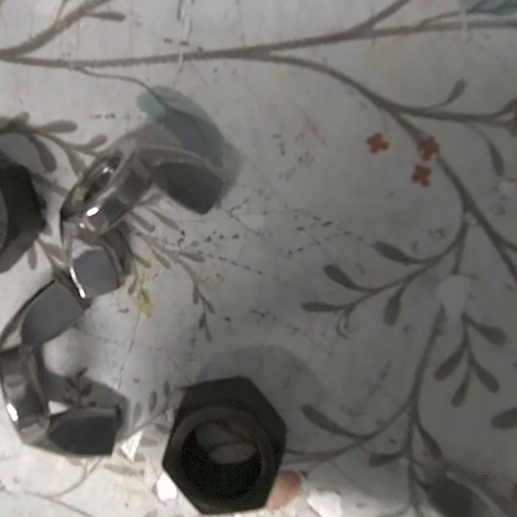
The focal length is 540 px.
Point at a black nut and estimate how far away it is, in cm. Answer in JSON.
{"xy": [224, 448], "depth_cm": 12.2}
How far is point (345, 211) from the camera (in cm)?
11.3
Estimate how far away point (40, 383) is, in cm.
11.5
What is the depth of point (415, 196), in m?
0.110
